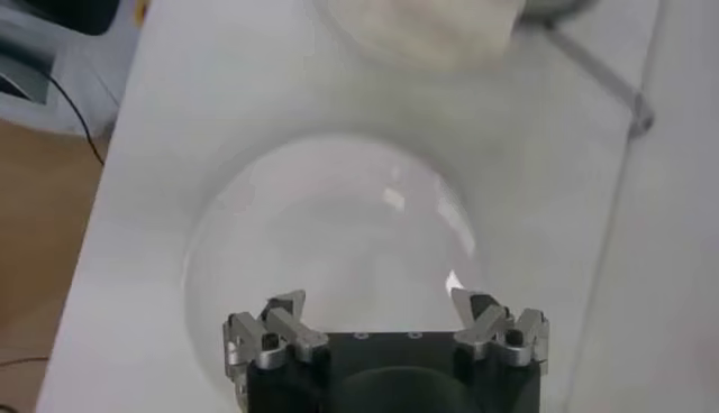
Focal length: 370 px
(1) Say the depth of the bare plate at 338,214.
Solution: 39.6 centimetres.
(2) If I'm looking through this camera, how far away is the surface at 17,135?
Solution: 93.5 centimetres.
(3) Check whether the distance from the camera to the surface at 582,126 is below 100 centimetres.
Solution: Yes.
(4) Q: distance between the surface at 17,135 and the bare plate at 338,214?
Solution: 102.5 centimetres.
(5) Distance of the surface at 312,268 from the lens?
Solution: 39.1 centimetres.
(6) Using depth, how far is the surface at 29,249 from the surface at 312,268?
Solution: 97.7 centimetres.
